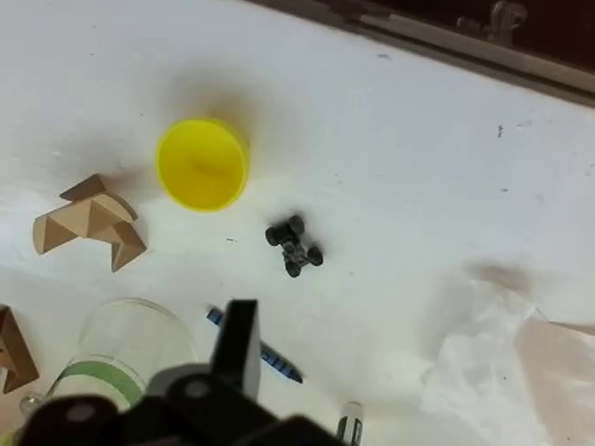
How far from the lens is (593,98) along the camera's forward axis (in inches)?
15.56

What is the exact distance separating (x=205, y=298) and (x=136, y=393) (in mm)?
82

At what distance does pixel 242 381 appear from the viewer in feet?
0.415

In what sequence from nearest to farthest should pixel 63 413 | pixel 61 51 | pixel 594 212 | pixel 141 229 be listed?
pixel 63 413
pixel 594 212
pixel 61 51
pixel 141 229

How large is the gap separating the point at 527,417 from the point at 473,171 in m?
0.182

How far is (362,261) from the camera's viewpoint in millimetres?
444

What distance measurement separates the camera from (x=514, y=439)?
1.513ft

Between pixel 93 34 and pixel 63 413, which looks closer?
pixel 63 413

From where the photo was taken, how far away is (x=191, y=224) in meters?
0.457

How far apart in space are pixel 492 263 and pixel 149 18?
0.270 metres

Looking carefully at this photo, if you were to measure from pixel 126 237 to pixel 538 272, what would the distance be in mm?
280

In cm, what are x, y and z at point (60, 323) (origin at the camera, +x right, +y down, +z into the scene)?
(-18.3, 7.8, 51.0)

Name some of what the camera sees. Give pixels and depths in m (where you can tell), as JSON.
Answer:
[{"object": "blue crayon", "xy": [279, 363], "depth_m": 0.480}, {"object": "glass jar", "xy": [136, 337]}]

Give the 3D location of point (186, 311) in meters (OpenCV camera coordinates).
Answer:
(-0.082, 0.065, 0.483)

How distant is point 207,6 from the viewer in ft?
1.323

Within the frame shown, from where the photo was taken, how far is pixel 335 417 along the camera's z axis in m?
0.495

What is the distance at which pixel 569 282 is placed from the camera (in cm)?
42.4

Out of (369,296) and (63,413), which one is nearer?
(63,413)
